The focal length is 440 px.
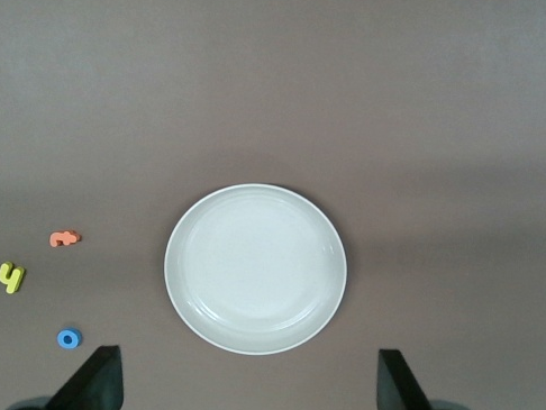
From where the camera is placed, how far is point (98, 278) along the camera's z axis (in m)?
0.511

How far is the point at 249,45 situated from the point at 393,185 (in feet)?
0.698

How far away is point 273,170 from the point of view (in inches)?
18.63

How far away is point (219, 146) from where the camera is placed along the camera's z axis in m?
0.470

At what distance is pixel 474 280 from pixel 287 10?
0.361 m

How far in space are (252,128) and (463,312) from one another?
0.323m

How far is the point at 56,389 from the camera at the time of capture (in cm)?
54.8

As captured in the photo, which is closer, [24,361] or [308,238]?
[308,238]

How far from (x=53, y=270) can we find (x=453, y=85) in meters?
0.491

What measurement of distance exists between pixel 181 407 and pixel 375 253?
12.21 inches

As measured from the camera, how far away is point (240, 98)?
45.7cm

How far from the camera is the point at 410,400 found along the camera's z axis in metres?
0.115

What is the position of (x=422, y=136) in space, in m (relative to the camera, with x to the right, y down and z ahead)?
(0.160, -0.073, 0.458)

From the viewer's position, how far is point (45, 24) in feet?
1.470

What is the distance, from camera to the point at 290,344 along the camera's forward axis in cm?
49.8

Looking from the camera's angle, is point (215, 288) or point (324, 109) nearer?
point (324, 109)

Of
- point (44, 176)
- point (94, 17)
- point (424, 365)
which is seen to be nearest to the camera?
point (94, 17)

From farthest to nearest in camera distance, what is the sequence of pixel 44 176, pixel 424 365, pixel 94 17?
pixel 424 365
pixel 44 176
pixel 94 17

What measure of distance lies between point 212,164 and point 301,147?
0.098 m

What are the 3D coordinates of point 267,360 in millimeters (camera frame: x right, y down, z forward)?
(-6, 187, 526)

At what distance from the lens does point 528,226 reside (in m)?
0.475

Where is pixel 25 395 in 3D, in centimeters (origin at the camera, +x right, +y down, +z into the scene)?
(-31.3, 24.1, 55.3)

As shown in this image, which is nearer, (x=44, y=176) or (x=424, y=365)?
(x=44, y=176)
